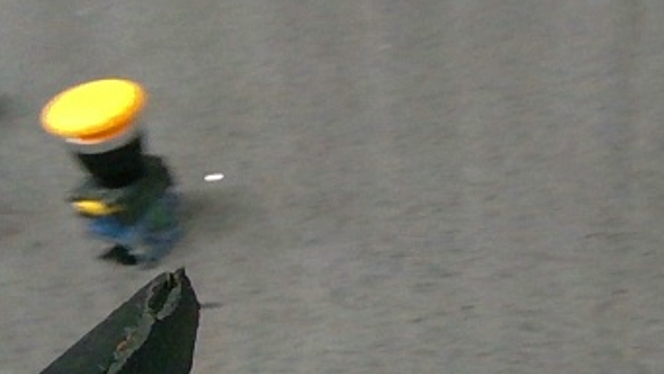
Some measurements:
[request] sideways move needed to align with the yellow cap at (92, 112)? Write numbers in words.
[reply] Fourteen centimetres to the left
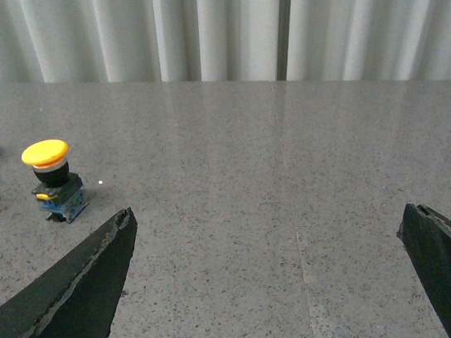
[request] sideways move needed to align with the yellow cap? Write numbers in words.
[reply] Eighteen centimetres to the left
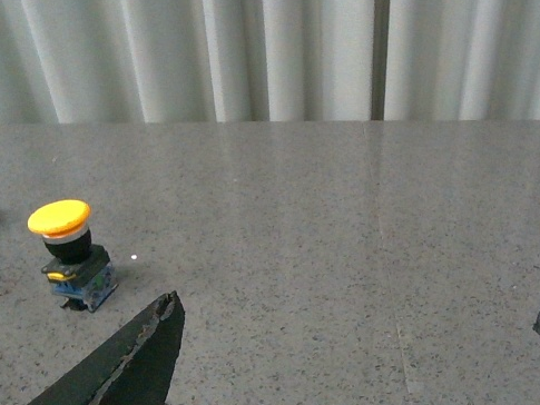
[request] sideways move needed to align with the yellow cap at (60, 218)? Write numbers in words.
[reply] Eighteen centimetres to the left
